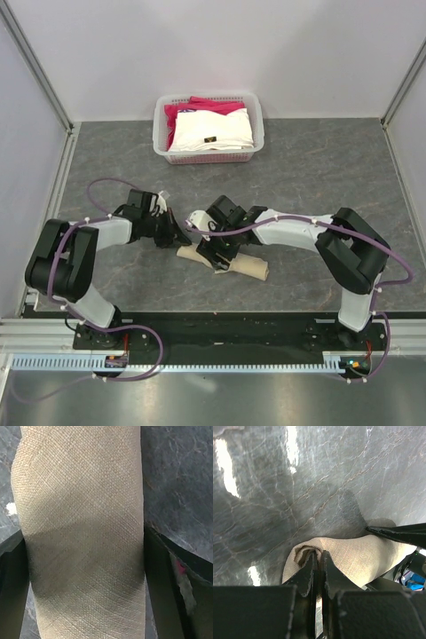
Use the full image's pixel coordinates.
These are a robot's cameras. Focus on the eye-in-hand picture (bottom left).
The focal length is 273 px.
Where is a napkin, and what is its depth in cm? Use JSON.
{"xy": [78, 466], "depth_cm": 11.3}
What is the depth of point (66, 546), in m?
0.121
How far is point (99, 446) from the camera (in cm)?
11.2
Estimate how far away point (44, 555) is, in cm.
12.4
